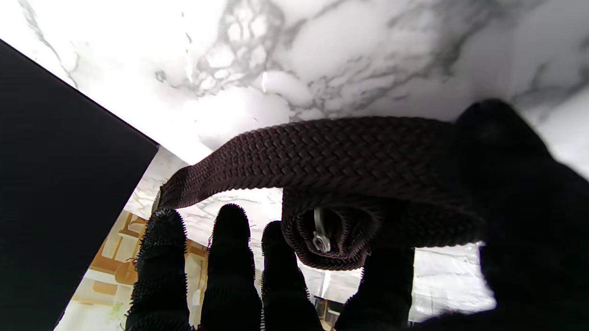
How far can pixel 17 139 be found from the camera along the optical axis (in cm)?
12.0

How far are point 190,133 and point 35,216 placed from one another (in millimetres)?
86

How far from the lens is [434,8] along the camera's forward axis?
0.066 meters

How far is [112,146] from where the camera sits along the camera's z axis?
0.152 meters

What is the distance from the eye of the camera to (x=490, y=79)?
7.8cm

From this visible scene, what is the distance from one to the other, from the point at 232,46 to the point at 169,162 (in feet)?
0.462

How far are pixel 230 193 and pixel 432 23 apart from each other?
0.647 feet

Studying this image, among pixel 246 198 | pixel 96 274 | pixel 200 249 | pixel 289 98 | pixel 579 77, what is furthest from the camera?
pixel 200 249

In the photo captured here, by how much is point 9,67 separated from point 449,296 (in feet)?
1.587

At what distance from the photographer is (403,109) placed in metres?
0.091

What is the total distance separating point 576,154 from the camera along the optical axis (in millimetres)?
94

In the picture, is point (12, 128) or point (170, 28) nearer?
point (170, 28)

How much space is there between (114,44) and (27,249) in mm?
107

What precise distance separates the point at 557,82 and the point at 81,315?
0.759 m

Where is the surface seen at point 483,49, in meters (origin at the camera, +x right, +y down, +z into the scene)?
(0.051, -0.031, 0.071)

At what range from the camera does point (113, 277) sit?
585 mm

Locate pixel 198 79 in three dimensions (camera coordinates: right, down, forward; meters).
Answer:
(-0.041, -0.037, 0.110)

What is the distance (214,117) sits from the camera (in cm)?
13.1

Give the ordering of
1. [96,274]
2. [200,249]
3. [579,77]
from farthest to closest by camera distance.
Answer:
1. [200,249]
2. [96,274]
3. [579,77]

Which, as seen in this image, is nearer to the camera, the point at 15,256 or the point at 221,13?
the point at 221,13

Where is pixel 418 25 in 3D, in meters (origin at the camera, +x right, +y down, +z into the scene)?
(0.033, -0.037, 0.070)

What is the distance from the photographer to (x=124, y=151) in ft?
0.517

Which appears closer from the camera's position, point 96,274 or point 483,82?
point 483,82
